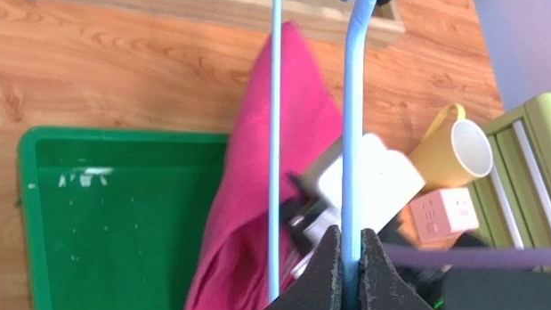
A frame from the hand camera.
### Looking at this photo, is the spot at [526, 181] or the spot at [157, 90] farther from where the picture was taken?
the spot at [526, 181]

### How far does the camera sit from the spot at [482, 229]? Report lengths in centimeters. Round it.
82 centimetres

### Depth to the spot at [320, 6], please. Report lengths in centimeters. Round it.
75 centimetres

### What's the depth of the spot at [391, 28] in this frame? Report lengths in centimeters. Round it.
82 centimetres

